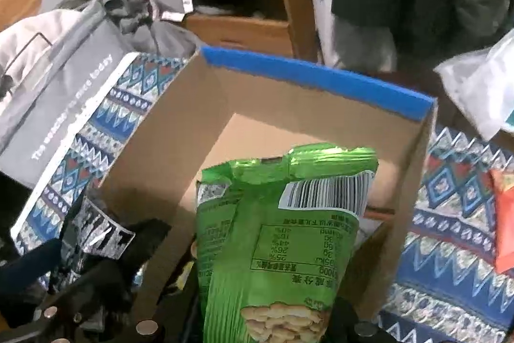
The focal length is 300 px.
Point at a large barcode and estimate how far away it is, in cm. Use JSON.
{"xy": [334, 193], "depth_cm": 9.0}
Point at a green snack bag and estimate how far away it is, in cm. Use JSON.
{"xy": [276, 220], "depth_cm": 8.6}
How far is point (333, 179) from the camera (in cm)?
9.2
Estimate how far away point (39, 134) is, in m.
0.40
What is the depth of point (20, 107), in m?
0.35
